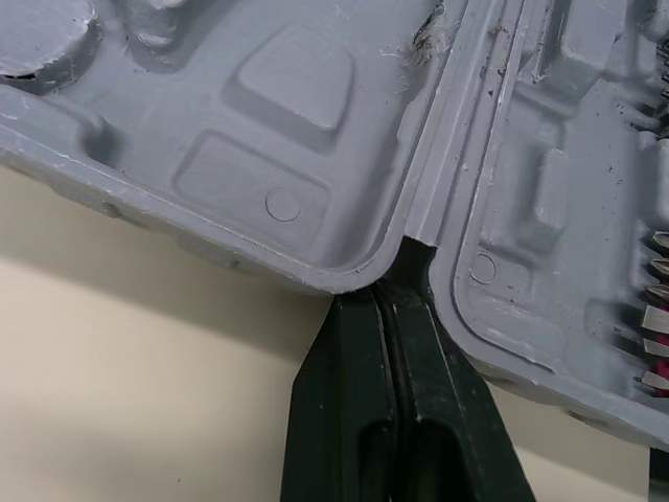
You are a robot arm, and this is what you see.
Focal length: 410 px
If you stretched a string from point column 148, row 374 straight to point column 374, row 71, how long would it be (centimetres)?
9.3 cm

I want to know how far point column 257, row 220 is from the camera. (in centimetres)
8.9 cm

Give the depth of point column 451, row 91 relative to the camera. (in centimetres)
9.9 cm

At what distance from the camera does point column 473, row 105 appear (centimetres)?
9.9 cm

